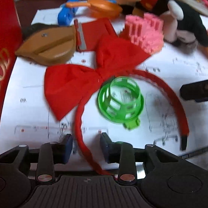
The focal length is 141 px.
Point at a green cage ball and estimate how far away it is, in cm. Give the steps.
Position in the image: (121, 100)
Opposite edges: (99, 90), (143, 109)
Apparent size = sqrt((143 - 99)**2 + (109 - 90)**2) = 48 px
True size ~ 6.6 cm
Depth = focal length * true size / apparent size = 141 * 6.6 / 48 = 19.4 cm
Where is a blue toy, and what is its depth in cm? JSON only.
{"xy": [67, 14], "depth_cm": 26.1}
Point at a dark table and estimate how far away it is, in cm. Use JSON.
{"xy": [28, 1], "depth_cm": 45.6}
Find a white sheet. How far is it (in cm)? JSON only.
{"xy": [35, 95], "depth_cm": 20.2}
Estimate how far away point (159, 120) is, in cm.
17.7
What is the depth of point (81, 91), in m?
0.185
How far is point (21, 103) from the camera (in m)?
0.197
